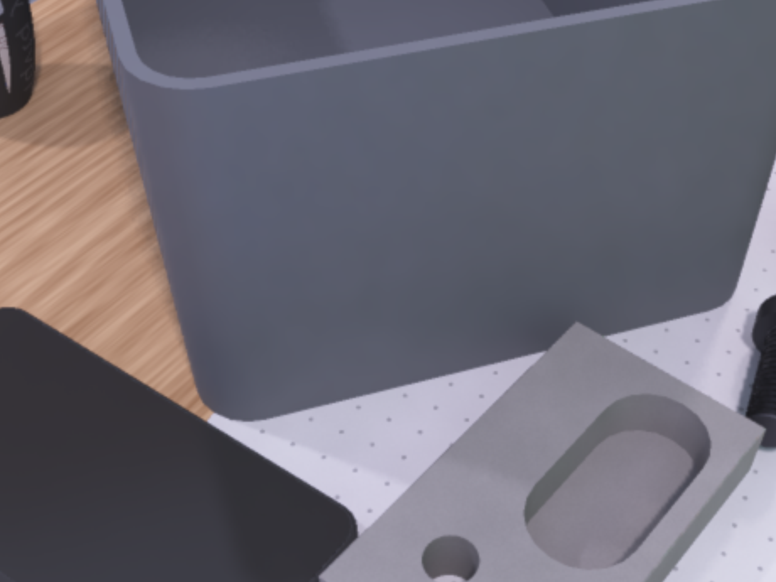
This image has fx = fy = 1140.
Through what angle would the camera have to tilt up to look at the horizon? ~45°
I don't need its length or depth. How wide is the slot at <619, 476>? ~34 mm
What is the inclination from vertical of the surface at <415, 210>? ~0°
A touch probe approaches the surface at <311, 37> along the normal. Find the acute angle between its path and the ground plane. ~90°
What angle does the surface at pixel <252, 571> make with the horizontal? ~0°
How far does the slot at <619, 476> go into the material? ~18 mm
